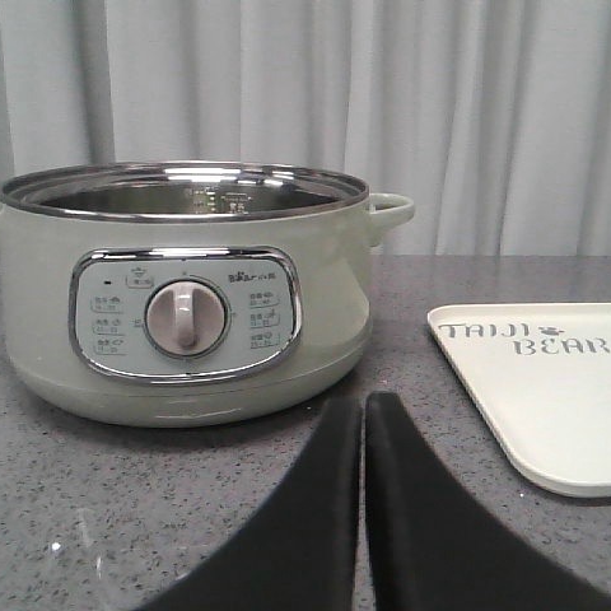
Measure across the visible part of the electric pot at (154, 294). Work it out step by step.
Physical size: about 22.1 cm
Opposite edges: (1, 294), (367, 294)
Apparent size = 367 - 1 = 366 px
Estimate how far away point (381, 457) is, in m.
0.092
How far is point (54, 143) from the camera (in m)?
0.731
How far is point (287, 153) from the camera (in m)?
0.761
